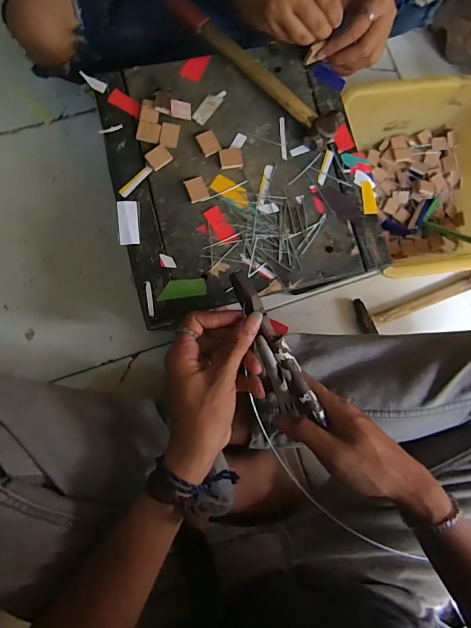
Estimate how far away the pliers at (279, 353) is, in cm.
37.6
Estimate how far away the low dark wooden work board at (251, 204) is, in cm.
41.8
